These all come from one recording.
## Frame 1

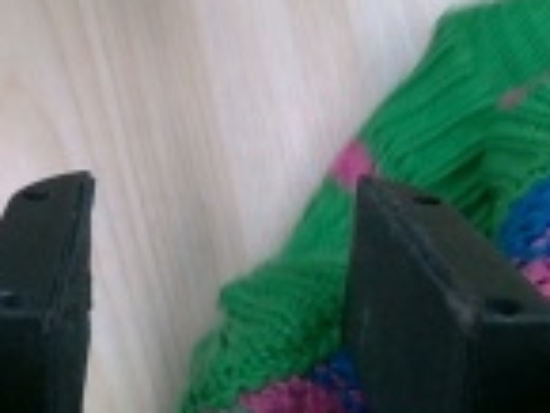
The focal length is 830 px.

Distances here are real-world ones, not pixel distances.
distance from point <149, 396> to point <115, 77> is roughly 6.2 cm
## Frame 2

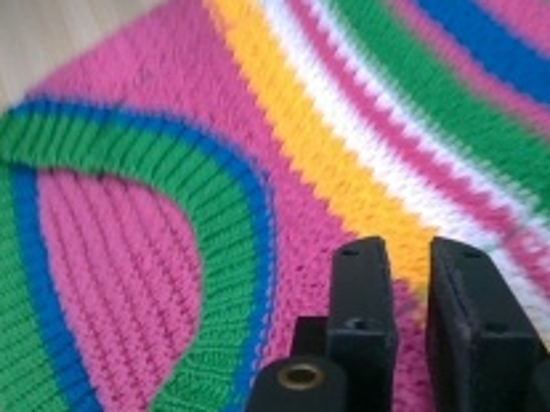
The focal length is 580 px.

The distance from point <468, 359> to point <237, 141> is 10.9 cm.
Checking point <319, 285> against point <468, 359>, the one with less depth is point <468, 359>.
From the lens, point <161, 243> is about 15.7 cm away.
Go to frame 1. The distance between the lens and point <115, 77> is 16.1 cm.
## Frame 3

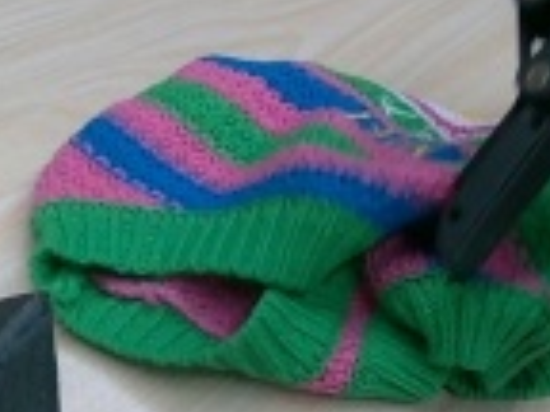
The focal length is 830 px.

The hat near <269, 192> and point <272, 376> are 4.6 cm apart.
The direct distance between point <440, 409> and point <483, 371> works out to 1.7 cm.
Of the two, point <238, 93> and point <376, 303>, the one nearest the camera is point <376, 303>.
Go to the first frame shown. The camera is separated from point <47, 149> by 15.4 cm.
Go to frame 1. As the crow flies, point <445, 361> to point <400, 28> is 10.6 cm.
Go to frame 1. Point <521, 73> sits 16.0 cm from the camera.
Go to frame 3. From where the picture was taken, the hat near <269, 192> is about 20.9 cm away.
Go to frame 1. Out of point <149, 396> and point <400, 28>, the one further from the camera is point <400, 28>.
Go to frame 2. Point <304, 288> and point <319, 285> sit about 0.4 cm from each other.
